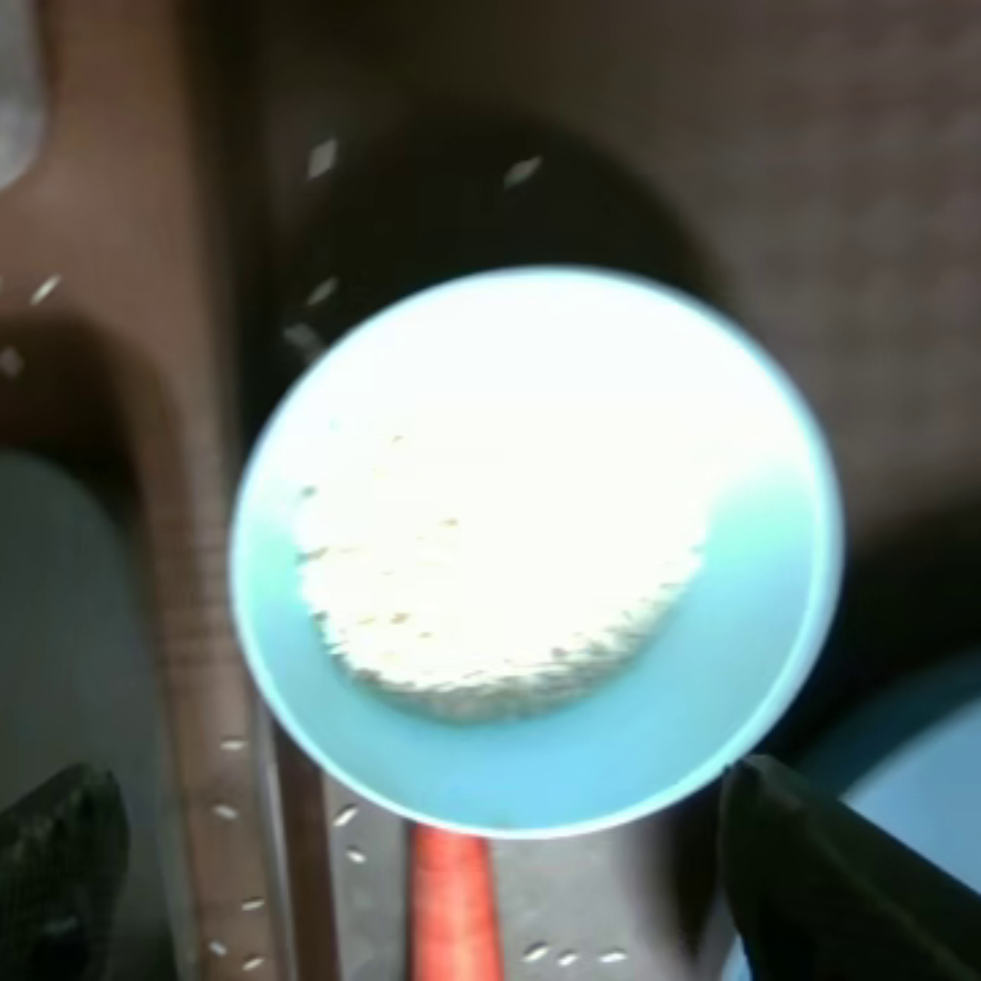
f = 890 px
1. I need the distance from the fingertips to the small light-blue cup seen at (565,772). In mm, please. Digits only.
117
